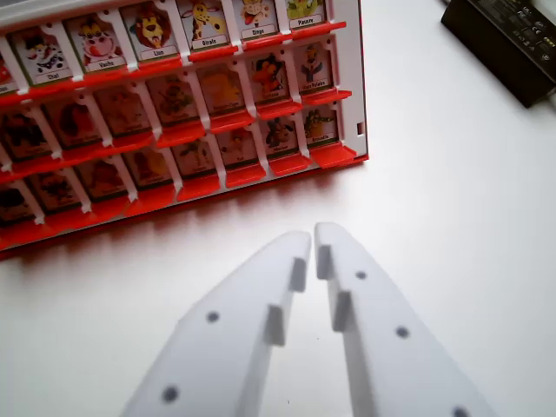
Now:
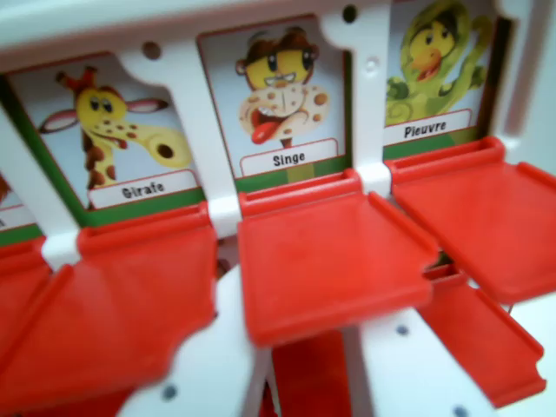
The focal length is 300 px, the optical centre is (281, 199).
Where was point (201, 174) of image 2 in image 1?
[229, 31]
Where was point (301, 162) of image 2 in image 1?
[262, 33]
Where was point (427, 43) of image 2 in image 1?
out of view
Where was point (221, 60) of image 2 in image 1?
out of view
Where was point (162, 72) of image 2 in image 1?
out of view
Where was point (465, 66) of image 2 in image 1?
out of view
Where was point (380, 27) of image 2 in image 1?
out of view
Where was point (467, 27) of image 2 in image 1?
out of view
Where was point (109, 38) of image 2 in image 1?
out of view
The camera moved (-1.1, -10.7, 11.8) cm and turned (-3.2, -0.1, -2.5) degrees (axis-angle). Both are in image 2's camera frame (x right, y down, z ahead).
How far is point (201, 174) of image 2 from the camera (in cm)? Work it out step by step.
In image 1: (229, 31)
Lens distortion: small
With the camera's turn undone = (229, 31) rotated by (3.2, 0.1, 2.5) degrees = (236, 6)
Parallax in y = 6 - 174 = -168 px
Pixels from centre = 6 - 199 = -193 px
Depth = (focal length × move down - pixels from centre × move ahead) / parallax = (300 × (-10.7) - (-193) × 11.8) / (-168) = (-3210 - (-2277.4)) / (-168) = -932.6 / (-168) = 5.6 cm
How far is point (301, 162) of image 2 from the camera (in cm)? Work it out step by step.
In image 1: (262, 33)
Lens distortion: small
With the camera's turn undone = (262, 33) rotated by (3.2, 0.1, 2.5) degrees = (270, 10)
Parallax in y = 10 - 162 = -152 px
Pixels from centre = 10 - 199 = -189 px
Depth = (focal length × move down - pixels from centre × move ahead) / parallax = (300 × (-10.7) - (-189) × 11.8) / (-152) = (-3210 - (-2230.2)) / (-152) = -979.8 / (-152) = 6.4 cm
